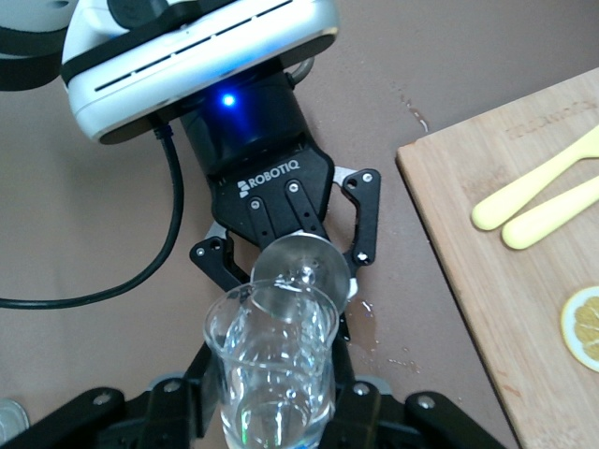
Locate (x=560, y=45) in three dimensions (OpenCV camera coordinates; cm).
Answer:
(22.6, -15.8, 31.3)

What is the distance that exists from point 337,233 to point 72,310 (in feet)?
0.911

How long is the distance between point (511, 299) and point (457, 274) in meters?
0.041

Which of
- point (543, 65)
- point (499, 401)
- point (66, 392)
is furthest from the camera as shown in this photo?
point (66, 392)

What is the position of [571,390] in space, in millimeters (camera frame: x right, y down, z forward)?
(186, 113, 247)

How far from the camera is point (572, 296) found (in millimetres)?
255

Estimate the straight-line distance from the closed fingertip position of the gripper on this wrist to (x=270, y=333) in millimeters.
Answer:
31

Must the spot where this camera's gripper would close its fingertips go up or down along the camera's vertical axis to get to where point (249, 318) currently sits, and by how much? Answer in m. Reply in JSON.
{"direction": "up", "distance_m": 0.024}

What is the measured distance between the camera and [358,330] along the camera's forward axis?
30.1 cm

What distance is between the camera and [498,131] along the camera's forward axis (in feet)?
0.960

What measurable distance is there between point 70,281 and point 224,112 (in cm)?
31.4

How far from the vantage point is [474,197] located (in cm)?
28.6

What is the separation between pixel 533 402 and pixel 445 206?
0.152m

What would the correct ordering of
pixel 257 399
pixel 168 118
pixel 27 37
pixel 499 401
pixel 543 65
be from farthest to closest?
pixel 543 65 → pixel 499 401 → pixel 27 37 → pixel 168 118 → pixel 257 399

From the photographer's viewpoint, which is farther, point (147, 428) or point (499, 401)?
point (499, 401)

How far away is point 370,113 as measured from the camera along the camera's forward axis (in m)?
0.338

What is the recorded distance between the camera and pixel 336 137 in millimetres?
341

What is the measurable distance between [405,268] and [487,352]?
0.085 metres

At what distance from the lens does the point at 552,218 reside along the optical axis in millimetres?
263

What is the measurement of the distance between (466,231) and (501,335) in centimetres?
8.0

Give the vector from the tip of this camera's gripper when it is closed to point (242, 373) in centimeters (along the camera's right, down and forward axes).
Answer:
(-1.1, -0.6, -3.3)

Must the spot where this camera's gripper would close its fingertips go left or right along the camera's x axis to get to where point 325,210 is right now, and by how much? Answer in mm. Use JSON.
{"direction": "right", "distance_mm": 22}

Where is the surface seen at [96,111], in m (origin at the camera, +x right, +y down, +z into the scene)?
(-0.075, -0.042, 0.131)

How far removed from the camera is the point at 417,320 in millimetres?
293

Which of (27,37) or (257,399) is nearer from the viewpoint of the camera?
(257,399)

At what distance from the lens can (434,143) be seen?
30.2 centimetres

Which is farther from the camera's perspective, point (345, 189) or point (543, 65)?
point (543, 65)
